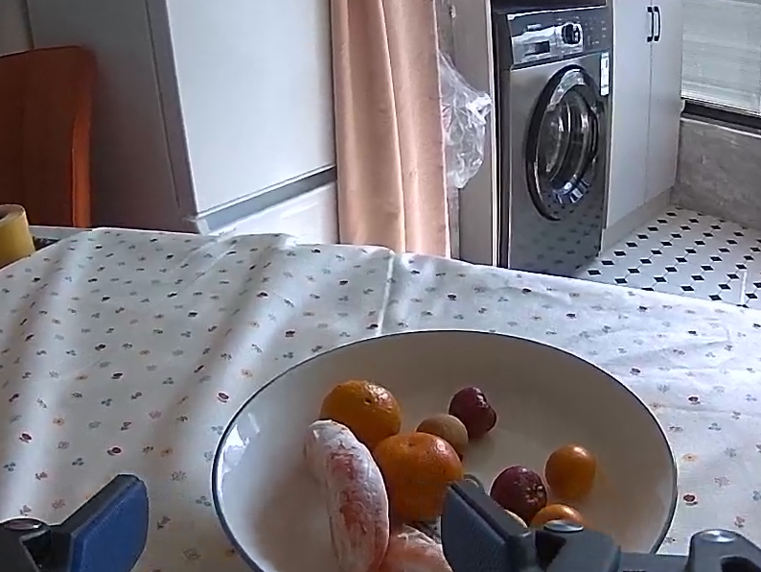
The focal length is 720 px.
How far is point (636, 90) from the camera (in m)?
2.102
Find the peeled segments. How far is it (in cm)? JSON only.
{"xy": [348, 502], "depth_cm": 27.9}
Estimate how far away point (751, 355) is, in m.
0.403
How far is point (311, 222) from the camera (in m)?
1.355
